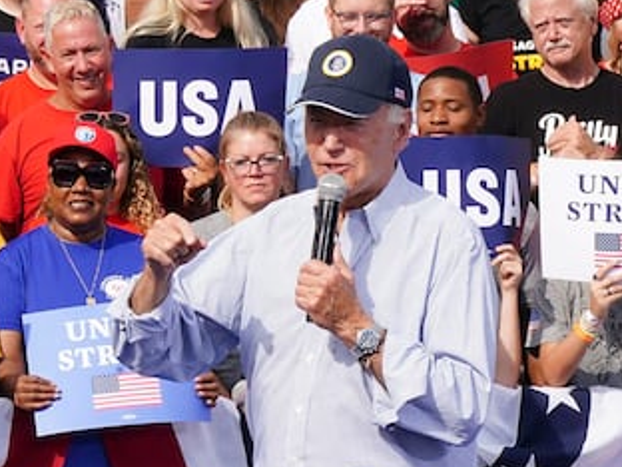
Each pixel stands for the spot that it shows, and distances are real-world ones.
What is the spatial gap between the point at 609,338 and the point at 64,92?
2.60 metres

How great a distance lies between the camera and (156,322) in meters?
8.92

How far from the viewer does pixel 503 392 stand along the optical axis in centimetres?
1257

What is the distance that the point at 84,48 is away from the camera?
14494mm

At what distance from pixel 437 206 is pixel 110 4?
873cm

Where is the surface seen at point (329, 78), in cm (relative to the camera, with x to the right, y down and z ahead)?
(4, -37, 897)

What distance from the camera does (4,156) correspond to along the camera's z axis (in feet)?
46.0

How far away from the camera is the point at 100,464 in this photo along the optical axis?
1244cm

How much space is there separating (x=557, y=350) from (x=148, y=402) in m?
1.53

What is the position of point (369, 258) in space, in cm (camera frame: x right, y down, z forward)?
(14, 6, 915)

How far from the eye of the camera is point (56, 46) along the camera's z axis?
1457 centimetres

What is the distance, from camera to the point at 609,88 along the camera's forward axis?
14.9 metres

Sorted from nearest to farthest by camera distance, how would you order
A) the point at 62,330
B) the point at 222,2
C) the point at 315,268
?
1. the point at 315,268
2. the point at 62,330
3. the point at 222,2

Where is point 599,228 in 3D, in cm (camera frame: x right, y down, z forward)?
(95, -2, 1253)

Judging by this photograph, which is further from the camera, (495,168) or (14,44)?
(14,44)

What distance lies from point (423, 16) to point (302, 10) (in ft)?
2.97

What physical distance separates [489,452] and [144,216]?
5.24ft

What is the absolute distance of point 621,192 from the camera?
1259 cm

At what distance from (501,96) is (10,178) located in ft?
6.90

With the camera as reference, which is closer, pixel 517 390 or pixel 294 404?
pixel 294 404

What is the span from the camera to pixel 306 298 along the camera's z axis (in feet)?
27.9

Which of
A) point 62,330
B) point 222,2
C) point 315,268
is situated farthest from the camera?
point 222,2

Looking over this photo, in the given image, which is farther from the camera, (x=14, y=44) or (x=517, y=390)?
(x=14, y=44)
